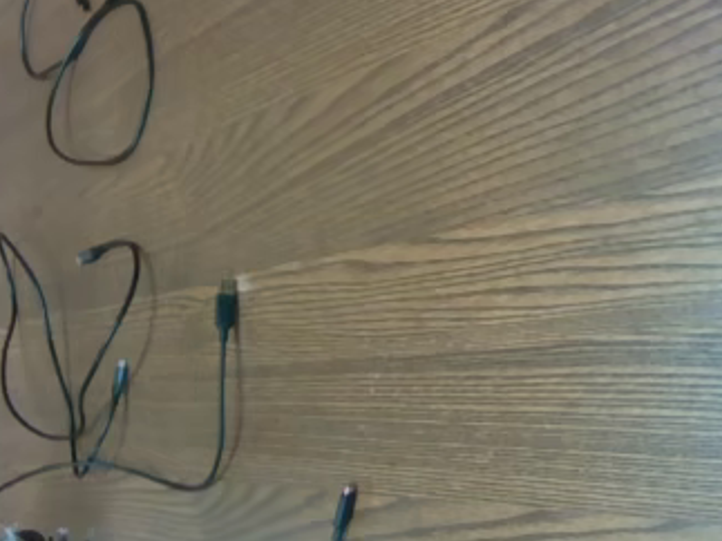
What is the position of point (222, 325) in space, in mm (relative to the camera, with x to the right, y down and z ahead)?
(-110, 45, 598)

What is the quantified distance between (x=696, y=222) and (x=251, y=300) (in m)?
0.345

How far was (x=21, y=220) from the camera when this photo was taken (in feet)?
2.876

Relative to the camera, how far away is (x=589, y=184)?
0.377m

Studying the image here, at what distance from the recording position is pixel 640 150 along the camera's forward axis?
1.173ft

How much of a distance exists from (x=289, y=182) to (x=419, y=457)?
223 mm

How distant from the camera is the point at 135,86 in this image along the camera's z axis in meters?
0.703

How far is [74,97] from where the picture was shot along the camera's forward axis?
2.589 feet

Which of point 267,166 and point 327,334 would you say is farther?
point 267,166

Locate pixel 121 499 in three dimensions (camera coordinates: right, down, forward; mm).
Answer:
(-228, 221, 707)

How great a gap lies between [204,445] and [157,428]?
2.93 inches

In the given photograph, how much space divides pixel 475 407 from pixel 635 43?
0.716 feet

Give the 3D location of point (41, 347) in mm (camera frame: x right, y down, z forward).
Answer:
(-352, 87, 833)

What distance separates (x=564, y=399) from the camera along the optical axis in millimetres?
382

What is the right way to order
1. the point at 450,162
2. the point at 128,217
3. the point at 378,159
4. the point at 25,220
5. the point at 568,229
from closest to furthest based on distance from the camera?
1. the point at 568,229
2. the point at 450,162
3. the point at 378,159
4. the point at 128,217
5. the point at 25,220

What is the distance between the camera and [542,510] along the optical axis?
38.9 cm

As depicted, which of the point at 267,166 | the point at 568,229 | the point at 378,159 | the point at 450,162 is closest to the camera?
the point at 568,229

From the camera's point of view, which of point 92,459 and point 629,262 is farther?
point 92,459

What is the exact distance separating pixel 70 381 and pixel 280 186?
38.1cm

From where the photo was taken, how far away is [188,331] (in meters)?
0.632

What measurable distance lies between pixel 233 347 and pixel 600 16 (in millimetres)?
366

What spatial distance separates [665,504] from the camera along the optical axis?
341 millimetres

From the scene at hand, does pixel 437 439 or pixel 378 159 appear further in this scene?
pixel 378 159
